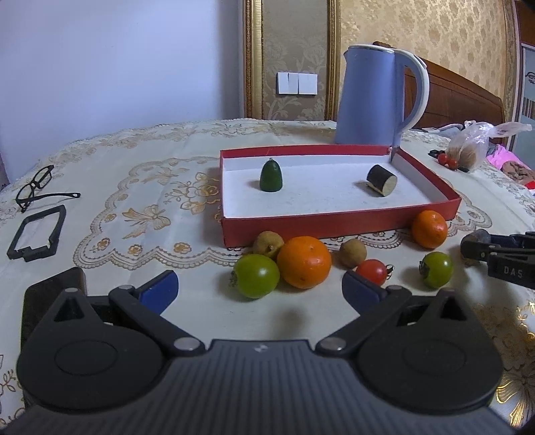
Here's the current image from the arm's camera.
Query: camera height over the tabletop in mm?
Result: The camera is at 160 mm.
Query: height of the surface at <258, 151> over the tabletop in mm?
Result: Its height is 28 mm.
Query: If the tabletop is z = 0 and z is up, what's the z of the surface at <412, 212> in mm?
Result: It's 26 mm up.
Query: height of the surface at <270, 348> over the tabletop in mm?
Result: Its height is 96 mm.
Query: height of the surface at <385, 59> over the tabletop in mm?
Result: Its height is 201 mm.
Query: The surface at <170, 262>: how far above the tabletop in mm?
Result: It's 0 mm up.
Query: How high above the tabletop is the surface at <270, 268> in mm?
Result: It's 24 mm up.
